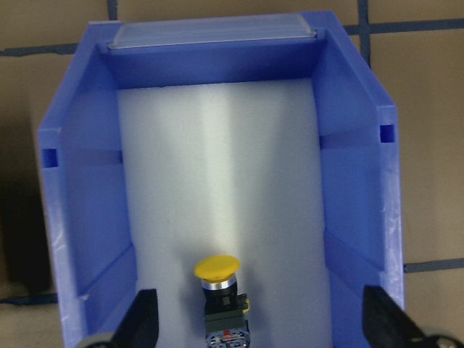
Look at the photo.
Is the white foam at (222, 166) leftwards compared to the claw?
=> Yes
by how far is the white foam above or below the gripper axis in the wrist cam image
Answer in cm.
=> up 4.9
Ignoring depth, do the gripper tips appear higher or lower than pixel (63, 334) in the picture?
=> Higher
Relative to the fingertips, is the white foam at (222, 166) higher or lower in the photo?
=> Higher
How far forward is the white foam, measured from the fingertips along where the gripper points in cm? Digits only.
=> 14.5
